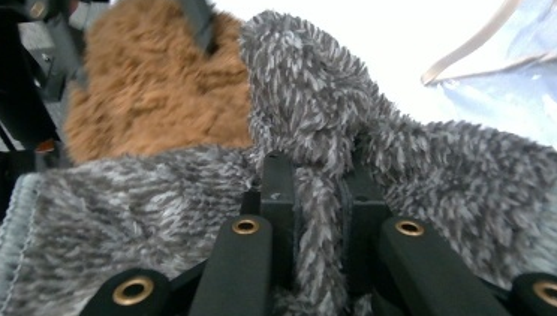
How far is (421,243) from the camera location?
0.210 ft

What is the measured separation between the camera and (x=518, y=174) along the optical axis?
8.5 cm

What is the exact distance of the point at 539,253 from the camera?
0.079 m

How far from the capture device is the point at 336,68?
98mm

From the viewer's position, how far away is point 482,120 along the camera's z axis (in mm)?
279

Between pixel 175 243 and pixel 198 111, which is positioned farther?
pixel 198 111

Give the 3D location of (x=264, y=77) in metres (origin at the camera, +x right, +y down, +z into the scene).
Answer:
(-0.004, -0.025, 0.098)

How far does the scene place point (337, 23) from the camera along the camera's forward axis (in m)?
0.350

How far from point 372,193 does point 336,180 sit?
11mm

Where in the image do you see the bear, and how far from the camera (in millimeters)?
(153, 84), 163 millimeters

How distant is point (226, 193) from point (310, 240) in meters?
0.031

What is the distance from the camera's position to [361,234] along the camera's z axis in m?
0.075

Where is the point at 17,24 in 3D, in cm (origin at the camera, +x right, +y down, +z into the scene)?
(-29.2, -14.9, 35.5)

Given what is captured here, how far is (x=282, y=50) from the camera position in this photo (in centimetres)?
9.7

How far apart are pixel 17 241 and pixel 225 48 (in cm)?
12.6

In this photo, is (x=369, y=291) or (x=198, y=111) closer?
(x=369, y=291)

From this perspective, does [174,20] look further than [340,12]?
No

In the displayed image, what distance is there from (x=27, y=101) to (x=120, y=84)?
37.2 cm
